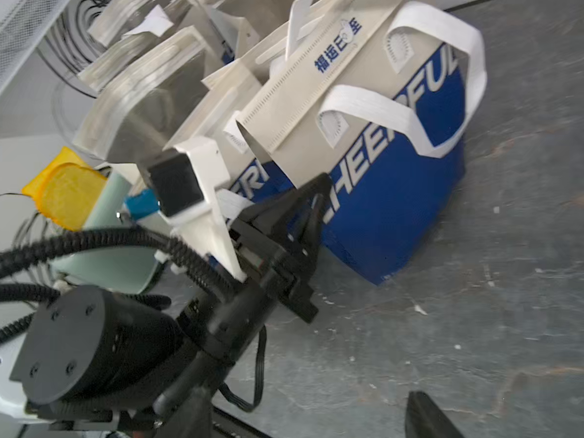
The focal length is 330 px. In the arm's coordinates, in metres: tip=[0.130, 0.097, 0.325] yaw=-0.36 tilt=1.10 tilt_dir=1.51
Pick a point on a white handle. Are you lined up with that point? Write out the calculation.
White handle: at (352, 100)
Where the gripper would land if it went straight down: (468, 433)
Gap right in the picture ≈ -0.002 m
Gap up in the picture ≈ 0.192 m
Picture right, in the arm's axes = (cos(yaw), sin(yaw)) = (cos(-0.36), sin(-0.36)) = (0.936, -0.352)
Picture up, in the arm's axes = (-sin(yaw), cos(yaw)) = (0.352, 0.936)
Move = gap right * picture right + gap up * picture up = -0.002 * (0.936, -0.352) + 0.192 * (0.352, 0.936) = (0.066, 0.180) m
Target = tip + move = (0.130, 0.097) + (0.066, 0.180) = (0.196, 0.277) m
Length of the move = sqrt(0.066^2 + 0.180^2) = 0.192 m
Lined up (within 0.02 m)? 0.192 >= 0.02, so no
